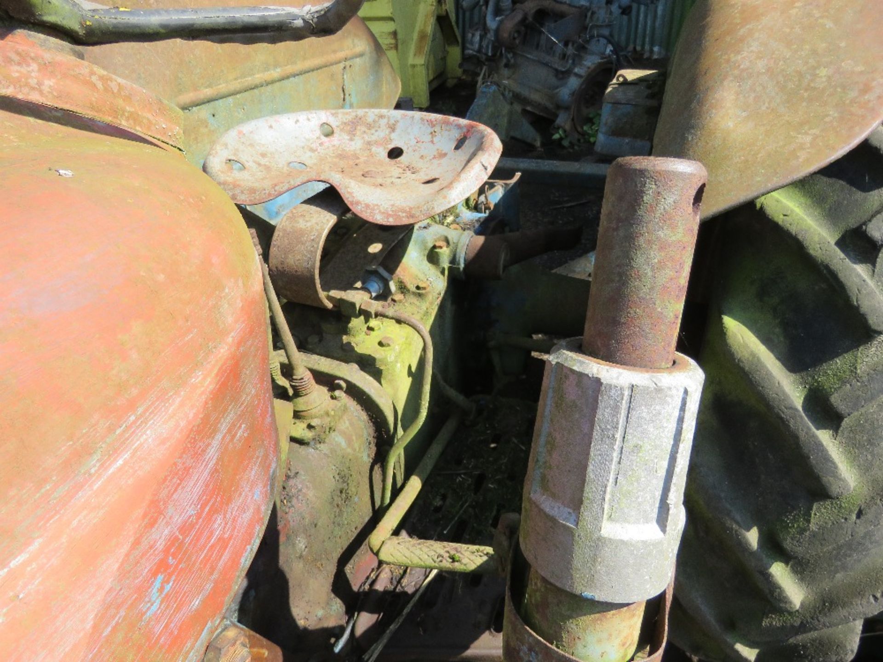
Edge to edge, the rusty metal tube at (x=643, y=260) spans 87 millimeters.
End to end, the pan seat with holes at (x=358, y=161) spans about 415 millimeters.
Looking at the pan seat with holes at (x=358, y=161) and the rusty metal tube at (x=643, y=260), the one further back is the pan seat with holes.
